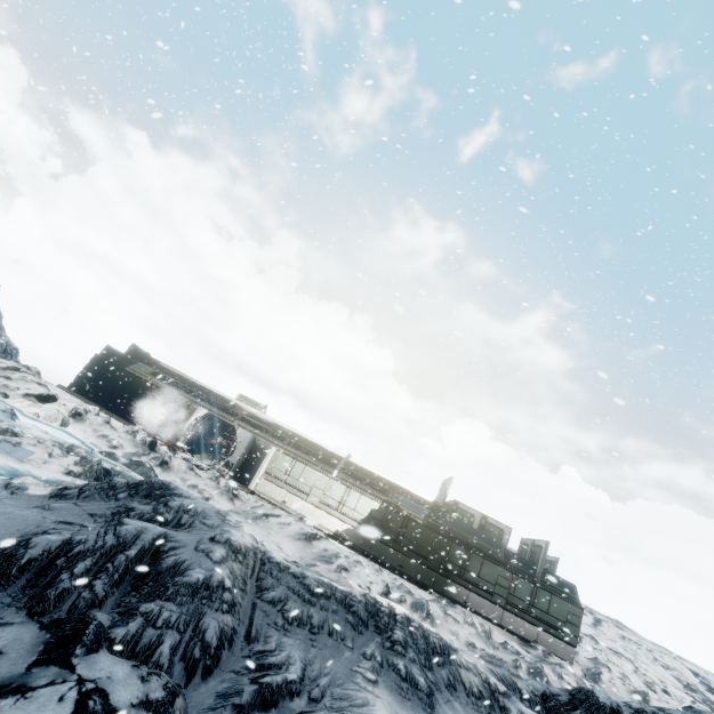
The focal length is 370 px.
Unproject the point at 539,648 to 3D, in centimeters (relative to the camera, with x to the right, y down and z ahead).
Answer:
(882, 1412, 1765)

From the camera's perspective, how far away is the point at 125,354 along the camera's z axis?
84.7 ft

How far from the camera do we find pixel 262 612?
5.04 m

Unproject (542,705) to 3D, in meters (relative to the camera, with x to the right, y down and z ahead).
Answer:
(4.16, 7.87, 8.23)

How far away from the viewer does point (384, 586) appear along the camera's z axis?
47.9 feet

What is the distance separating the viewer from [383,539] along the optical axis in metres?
19.8

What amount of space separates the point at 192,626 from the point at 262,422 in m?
21.3

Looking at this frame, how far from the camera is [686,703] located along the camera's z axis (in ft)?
73.7

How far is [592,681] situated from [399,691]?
20.5 meters

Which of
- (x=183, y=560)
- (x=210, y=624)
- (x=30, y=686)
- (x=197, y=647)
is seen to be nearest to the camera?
(x=30, y=686)

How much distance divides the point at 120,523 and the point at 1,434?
767cm

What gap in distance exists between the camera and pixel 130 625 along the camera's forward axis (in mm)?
3873

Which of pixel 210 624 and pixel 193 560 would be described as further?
pixel 193 560

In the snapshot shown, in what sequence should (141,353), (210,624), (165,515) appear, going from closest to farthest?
(210,624), (165,515), (141,353)

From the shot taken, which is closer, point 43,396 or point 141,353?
point 43,396

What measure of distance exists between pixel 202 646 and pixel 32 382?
2029 centimetres

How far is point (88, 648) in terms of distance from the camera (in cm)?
346

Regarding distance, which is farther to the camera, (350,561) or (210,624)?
(350,561)

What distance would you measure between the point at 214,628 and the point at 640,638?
53.2 meters

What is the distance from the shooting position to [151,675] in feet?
11.4

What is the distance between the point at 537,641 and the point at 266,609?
19331 millimetres

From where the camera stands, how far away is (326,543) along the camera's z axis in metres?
16.6

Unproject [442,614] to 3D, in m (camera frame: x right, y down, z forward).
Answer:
(3.55, 10.71, 15.14)
